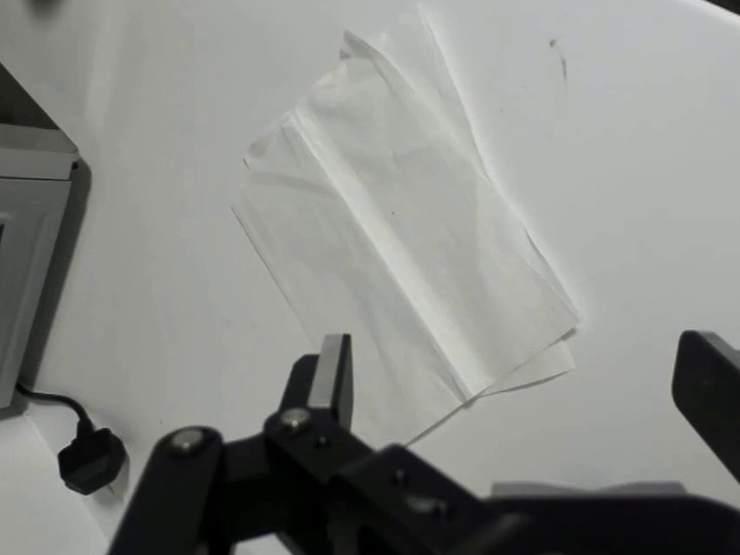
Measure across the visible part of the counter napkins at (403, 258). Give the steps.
Actual size ≈ 20.2 cm
Opposite edges: (316, 82), (473, 399)
Size in the image = √((473 - 316)² + (399 - 82)²) = 354 px
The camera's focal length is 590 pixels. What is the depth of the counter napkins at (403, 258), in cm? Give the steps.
Distance from the camera = focal length · actual size / size in the image = 590 · 20.2 / 354 = 33.7 cm
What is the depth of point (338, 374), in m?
0.136
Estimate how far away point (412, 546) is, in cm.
7.8
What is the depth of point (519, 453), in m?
0.294
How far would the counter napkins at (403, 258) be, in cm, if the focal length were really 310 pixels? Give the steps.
Distance from the camera = focal length · actual size / size in the image = 310 · 20.2 / 354 = 17.7 cm
